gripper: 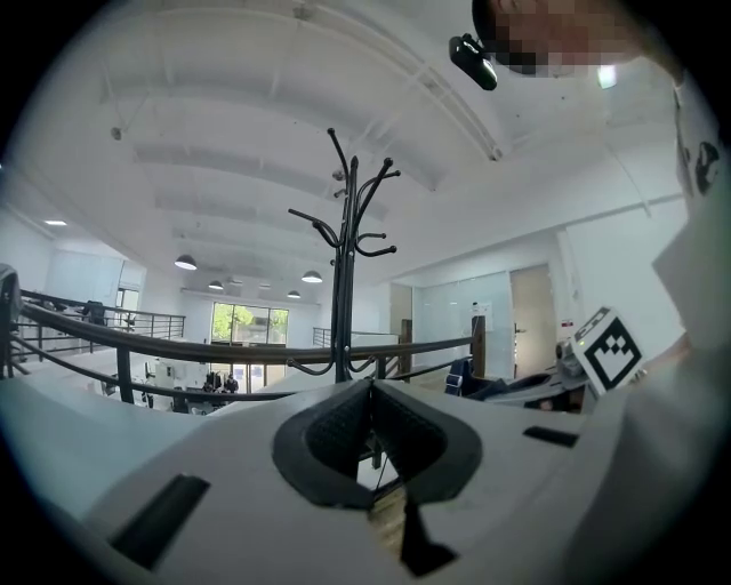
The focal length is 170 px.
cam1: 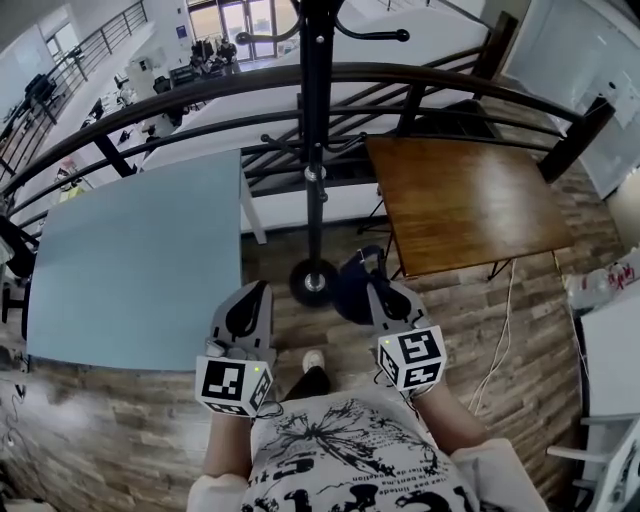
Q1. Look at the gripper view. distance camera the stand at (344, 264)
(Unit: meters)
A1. ~0.46 m

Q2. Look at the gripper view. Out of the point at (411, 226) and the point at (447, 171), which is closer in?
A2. The point at (447, 171)

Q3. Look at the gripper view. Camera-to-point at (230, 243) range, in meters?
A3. ~4.32 m

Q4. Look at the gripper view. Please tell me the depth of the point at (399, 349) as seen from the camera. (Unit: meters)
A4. ~1.23 m

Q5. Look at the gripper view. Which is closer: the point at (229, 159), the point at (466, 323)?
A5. The point at (229, 159)

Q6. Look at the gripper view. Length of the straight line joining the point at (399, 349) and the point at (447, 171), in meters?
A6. ~3.01 m

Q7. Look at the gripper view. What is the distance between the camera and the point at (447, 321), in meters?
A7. ~4.37 m

